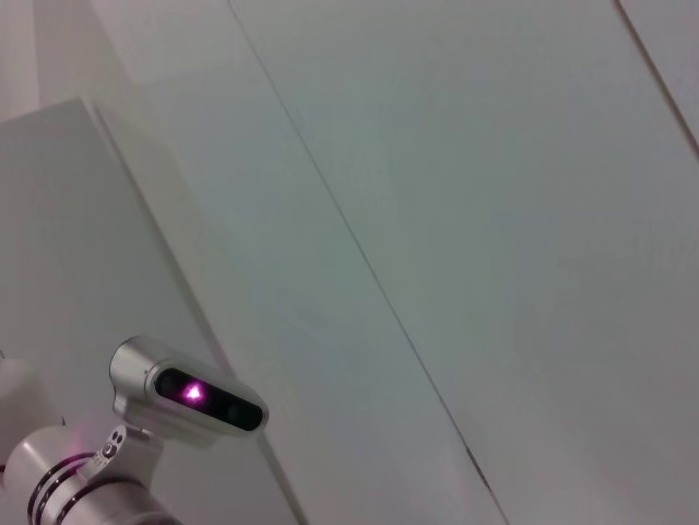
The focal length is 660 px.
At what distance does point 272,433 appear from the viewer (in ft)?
4.219

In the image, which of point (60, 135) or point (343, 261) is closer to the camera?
point (343, 261)

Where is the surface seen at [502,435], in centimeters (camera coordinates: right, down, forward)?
(13.5, 15.8, 61.6)

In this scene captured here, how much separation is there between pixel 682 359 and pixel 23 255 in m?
1.291

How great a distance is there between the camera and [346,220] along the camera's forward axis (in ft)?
2.230

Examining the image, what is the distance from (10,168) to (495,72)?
124.0 cm

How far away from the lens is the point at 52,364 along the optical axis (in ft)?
4.403

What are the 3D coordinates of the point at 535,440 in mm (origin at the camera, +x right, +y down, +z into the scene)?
(156, 153, 581)

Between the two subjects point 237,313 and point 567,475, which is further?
point 237,313

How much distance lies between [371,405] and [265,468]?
2.243 ft

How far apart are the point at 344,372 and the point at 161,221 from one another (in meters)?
0.695

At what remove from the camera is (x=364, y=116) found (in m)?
0.578

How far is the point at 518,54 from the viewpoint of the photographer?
1.371 ft

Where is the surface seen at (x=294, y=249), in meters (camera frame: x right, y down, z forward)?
(-0.077, -0.018, 0.809)

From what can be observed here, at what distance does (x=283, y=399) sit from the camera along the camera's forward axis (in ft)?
3.656

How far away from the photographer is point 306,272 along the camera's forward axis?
0.809m

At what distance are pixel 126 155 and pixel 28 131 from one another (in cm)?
21.5

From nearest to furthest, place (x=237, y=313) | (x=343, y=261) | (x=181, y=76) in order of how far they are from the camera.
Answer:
(x=343, y=261), (x=181, y=76), (x=237, y=313)

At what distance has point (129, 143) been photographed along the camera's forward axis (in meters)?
1.286

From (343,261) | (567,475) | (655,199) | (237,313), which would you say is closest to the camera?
(655,199)

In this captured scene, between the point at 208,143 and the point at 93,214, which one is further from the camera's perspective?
the point at 93,214

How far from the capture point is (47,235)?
1376 millimetres

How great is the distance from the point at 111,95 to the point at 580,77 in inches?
39.45
